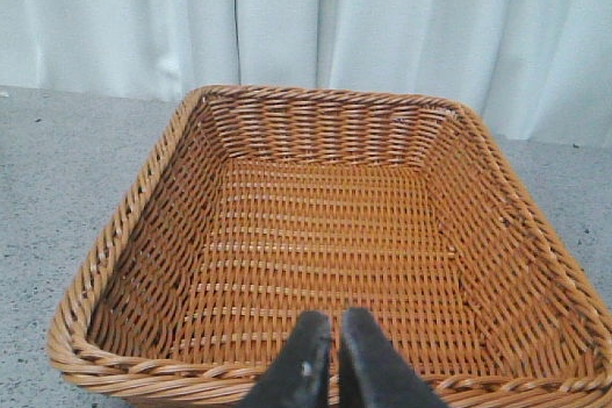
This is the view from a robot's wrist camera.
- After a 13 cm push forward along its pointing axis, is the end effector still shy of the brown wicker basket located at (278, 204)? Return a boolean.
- True
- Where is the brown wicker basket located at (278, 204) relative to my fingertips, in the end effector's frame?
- Left: 3.8 cm, then down: 7.1 cm, then forward: 30.9 cm
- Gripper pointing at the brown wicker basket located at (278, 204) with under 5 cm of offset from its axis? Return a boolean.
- False
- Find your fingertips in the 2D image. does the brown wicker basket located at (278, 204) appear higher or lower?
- Higher
